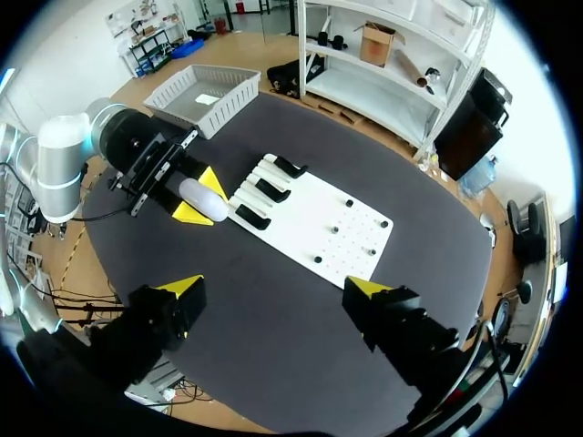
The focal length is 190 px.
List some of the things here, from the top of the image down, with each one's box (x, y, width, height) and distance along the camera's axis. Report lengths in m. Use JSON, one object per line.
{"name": "white metal shelf", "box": [306, 42, 141, 68], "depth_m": 0.829}
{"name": "black bag", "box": [267, 55, 57, 43], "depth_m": 1.446}
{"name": "gray plastic basket", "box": [144, 65, 117, 74], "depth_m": 0.512}
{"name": "white metal shelf", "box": [306, 68, 119, 79], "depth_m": 1.247}
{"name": "cardboard box", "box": [302, 94, 20, 14], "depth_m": 1.477}
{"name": "cardboard box", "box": [319, 100, 23, 16], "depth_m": 1.445}
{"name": "cardboard box", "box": [341, 107, 23, 19], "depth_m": 1.376}
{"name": "white pegboard", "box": [229, 154, 165, 134], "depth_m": 0.336}

